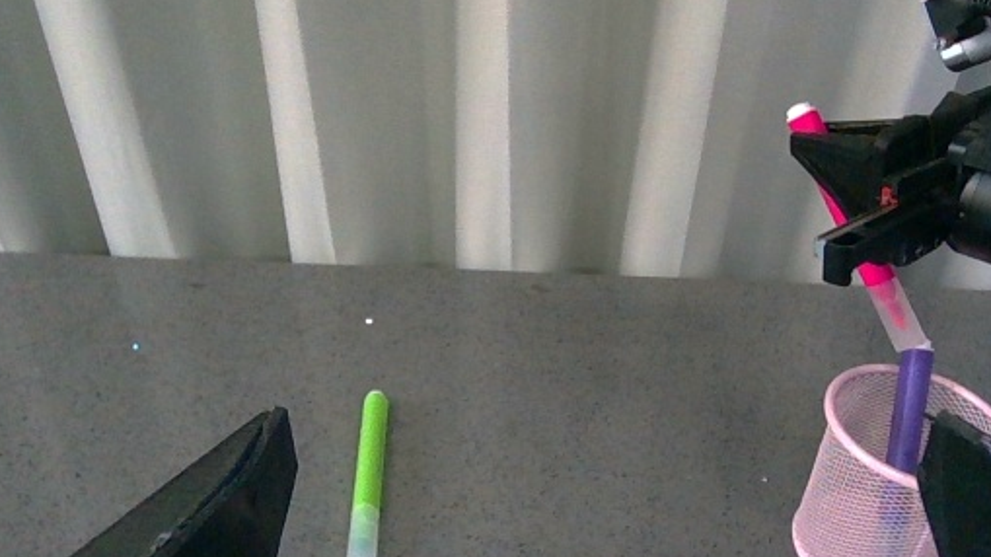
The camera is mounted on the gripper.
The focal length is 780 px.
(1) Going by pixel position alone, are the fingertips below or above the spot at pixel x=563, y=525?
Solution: above
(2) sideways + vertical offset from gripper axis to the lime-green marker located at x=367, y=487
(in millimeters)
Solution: 102 millimeters left, 257 millimeters down
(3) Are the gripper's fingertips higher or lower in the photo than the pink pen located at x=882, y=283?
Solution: lower
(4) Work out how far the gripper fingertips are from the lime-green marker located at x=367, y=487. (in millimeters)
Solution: 372 millimeters
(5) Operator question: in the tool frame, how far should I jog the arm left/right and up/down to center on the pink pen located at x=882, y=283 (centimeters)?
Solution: 14.6 centimeters right, 10.1 centimeters down
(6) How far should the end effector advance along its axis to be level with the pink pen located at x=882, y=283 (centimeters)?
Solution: 21.4 centimeters
